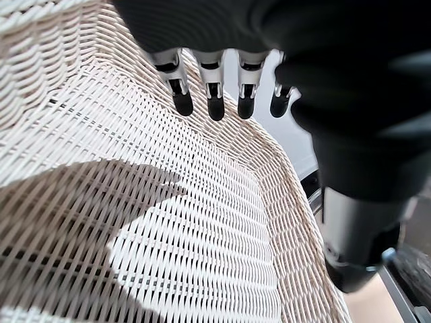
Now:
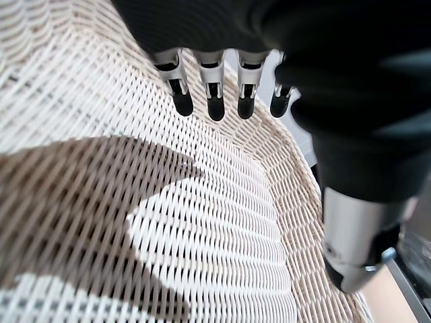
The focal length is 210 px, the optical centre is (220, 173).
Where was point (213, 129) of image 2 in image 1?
[209, 142]
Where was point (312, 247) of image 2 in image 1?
[296, 249]
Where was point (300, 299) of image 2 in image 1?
[284, 295]
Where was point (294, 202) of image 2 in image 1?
[283, 208]
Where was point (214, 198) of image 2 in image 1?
[207, 201]
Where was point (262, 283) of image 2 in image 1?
[248, 276]
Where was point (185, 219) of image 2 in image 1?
[181, 216]
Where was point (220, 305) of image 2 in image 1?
[207, 288]
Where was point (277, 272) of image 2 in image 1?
[265, 270]
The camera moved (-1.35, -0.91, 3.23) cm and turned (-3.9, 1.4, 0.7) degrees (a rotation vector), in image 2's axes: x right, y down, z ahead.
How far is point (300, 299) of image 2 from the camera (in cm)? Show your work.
In image 1: (284, 295)
Lens distortion: small
Without the rotation = (284, 295) rotated by (3.9, -1.4, -0.7) degrees = (278, 275)
Shift in y = 275 - 299 = -24 px
Pixels from centre = 275 - 173 = 102 px
Depth = (focal length · move down - pixels from centre · move ahead) / shift = (210 · (-0.91) - 102 · 3.23) / (-24) = (-191.1 - 329.46) / (-24) = -520.56 / (-24) = 21.7 cm
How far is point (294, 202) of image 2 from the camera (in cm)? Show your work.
In image 1: (283, 208)
Lens distortion: small
Without the rotation = (283, 208) rotated by (3.9, -1.4, -0.7) degrees = (277, 193)
Shift in x = 277 - 294 = -17 px
Pixels from centre = 277 - 220 = 57 px
Depth = (focal length · move right - pixels from centre · move ahead) / shift = (210 · (-1.35) - 57 · 3.23) / (-17) = (-283.5 - 184.11) / (-17) = -467.61 / (-17) = 27.5 cm
